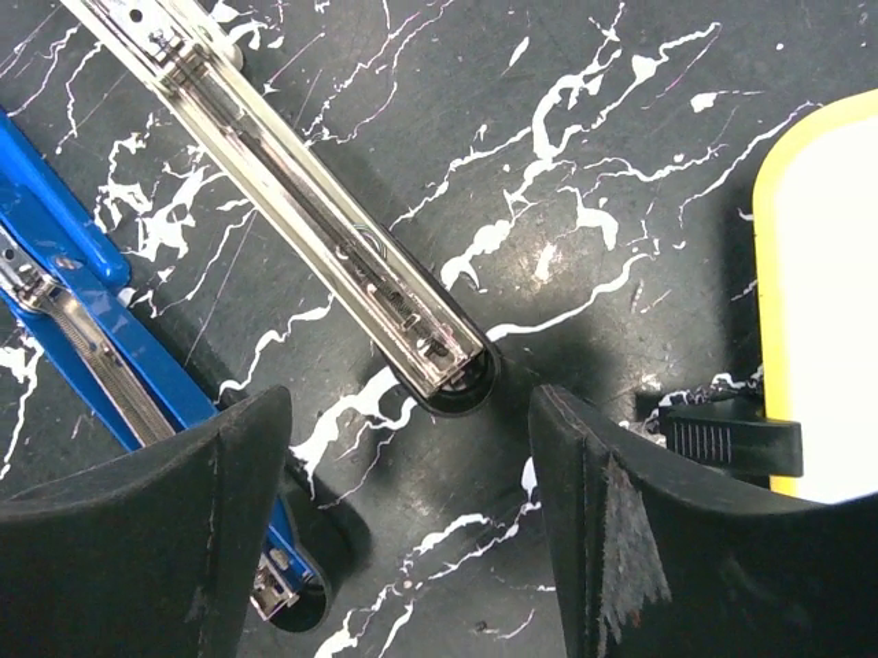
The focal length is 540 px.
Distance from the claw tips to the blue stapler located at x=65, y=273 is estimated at 12.6 cm.
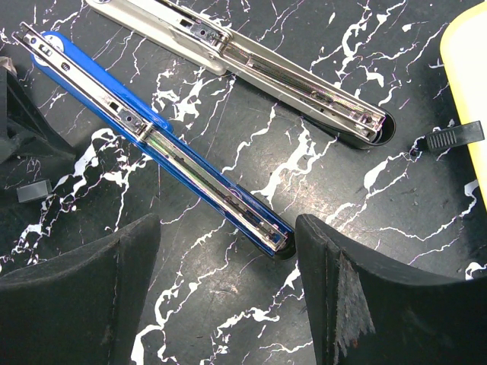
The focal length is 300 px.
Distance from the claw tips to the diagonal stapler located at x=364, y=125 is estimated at 12.3 cm.
